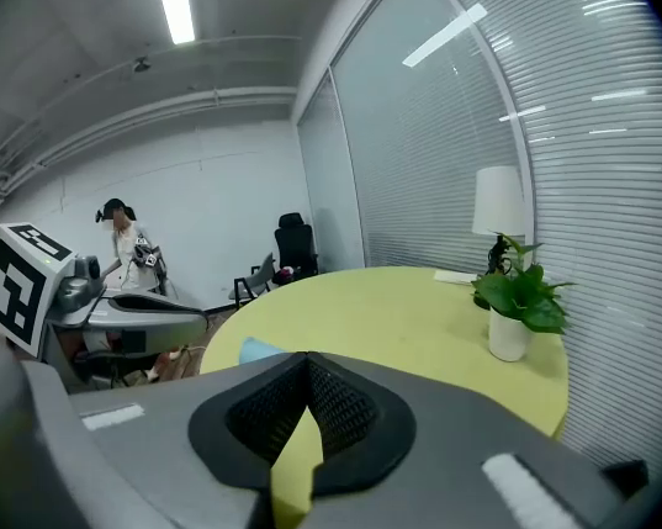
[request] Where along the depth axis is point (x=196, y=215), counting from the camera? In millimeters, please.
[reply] Around 2019 millimeters
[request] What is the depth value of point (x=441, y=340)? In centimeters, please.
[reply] Around 37.9 centimeters
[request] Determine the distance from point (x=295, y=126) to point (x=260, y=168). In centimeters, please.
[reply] Around 75.6 centimeters
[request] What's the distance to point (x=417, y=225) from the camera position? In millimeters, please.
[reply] Around 965 millimeters
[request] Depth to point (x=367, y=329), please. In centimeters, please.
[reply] Around 47.2 centimeters
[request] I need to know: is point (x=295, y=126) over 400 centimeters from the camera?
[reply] No
